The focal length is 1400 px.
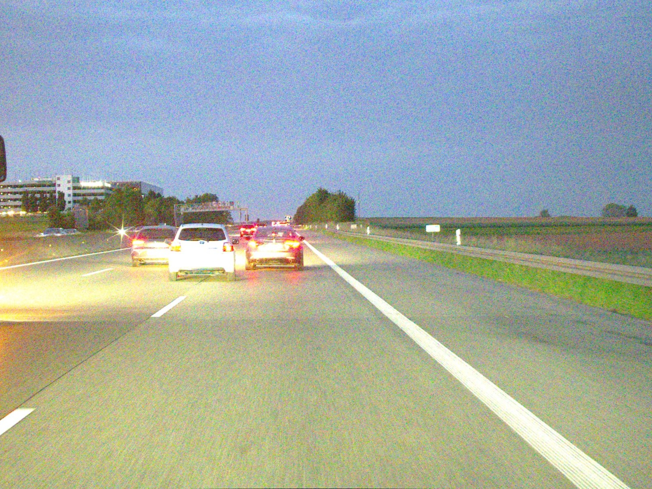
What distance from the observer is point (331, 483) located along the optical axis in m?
8.16

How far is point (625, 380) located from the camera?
44.2ft

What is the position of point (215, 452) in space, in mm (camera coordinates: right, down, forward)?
(-732, 1374, 9278)

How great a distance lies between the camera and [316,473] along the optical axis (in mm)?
8476

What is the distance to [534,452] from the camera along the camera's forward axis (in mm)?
9210

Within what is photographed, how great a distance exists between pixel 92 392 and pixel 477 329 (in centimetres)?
862

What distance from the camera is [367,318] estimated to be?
72.6 ft

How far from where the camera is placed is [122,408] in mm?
11264

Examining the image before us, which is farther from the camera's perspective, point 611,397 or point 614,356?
point 614,356

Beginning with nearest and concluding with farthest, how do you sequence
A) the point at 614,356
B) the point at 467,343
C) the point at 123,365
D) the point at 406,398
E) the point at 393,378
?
the point at 406,398 < the point at 393,378 < the point at 123,365 < the point at 614,356 < the point at 467,343

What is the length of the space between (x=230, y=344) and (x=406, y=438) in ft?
24.9

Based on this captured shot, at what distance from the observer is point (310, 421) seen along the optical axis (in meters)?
10.6

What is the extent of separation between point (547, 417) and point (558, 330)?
8924 millimetres

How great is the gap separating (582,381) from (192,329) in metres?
7.27

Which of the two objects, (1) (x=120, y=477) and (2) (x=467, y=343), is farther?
(2) (x=467, y=343)

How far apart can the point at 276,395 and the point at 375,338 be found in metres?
5.95

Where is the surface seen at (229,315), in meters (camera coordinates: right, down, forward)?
(-1.55, 1.13, 22.38)

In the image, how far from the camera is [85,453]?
9040 millimetres

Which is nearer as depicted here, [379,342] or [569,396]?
[569,396]

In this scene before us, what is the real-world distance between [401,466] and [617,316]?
14.4 metres

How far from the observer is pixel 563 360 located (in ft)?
51.0

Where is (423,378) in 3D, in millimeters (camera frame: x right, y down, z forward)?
(951, 1298, 13616)

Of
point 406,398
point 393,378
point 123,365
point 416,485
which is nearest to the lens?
point 416,485
